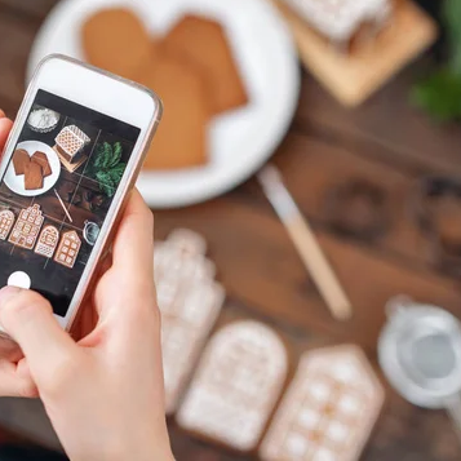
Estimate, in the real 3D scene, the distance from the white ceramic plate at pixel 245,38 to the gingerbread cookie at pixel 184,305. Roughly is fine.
About 25 centimeters.

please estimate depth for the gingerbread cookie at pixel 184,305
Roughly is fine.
About 92 centimeters.

